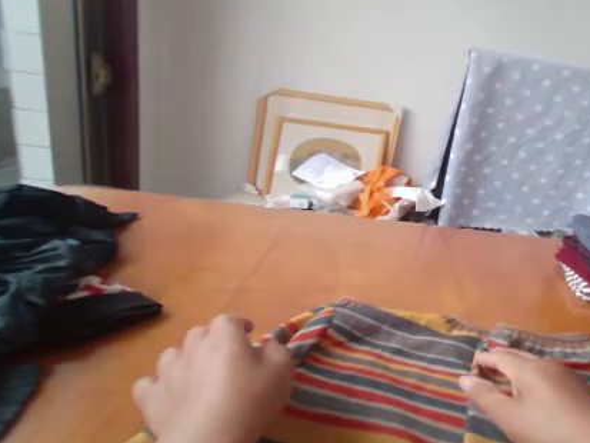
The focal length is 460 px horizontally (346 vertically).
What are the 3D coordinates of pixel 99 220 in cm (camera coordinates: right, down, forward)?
(-26.6, -0.7, 78.0)

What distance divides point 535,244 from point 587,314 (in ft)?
0.770

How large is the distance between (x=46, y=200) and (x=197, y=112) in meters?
1.188

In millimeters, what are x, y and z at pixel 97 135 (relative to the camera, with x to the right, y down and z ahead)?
(-524, -333, 1482)

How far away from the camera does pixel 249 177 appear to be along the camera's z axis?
71.02 inches

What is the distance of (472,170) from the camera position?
1.350m

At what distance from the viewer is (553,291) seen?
67.5 centimetres

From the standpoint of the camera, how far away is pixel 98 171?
157.7cm

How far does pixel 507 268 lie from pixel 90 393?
58.5 centimetres

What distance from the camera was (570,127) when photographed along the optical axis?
1.249 m

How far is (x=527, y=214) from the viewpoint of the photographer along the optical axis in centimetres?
140.6

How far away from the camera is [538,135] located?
1.267 metres

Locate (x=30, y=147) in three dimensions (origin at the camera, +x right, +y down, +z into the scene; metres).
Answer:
(-0.750, -0.310, 1.649)

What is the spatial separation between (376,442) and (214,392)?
0.148 m

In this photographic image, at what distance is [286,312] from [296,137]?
3.941ft

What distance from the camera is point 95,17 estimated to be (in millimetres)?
1294

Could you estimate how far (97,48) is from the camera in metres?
1.338

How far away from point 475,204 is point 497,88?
0.495 metres
